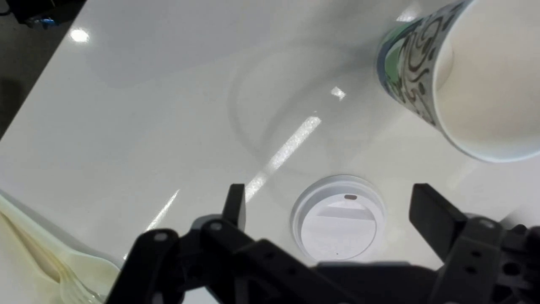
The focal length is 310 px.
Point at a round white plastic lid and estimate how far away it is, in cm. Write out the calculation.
Position in the image: (338, 216)
Edge pixels: (290, 218), (385, 216)
Span in the image = √((385 - 290)² + (218 - 216)²) = 95 px
True span ≈ 9.0 cm
Distance = focal length · true span / span in the image = 310 · 9.0 / 95 = 29.4 cm
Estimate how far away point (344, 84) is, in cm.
25.7
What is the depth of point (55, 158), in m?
0.27
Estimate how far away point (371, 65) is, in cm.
25.4
